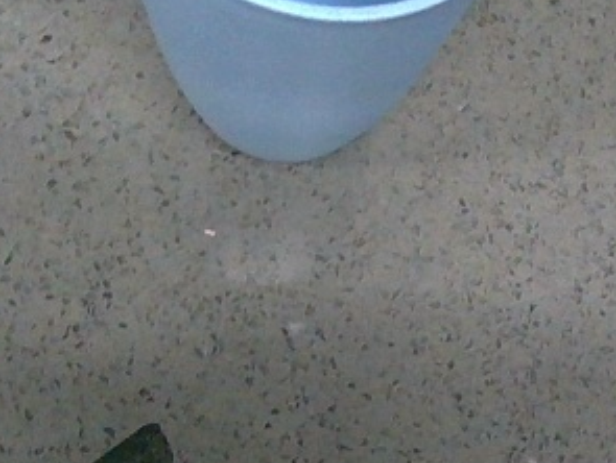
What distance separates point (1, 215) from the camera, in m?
Approximately 0.231 metres
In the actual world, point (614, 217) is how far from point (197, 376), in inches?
Approximately 5.3 inches
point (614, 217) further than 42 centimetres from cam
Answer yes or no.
No
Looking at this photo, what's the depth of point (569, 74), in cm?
Approximately 26.6 centimetres
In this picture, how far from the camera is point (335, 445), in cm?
Approximately 22.2 centimetres
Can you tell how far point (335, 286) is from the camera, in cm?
Approximately 23.6 centimetres
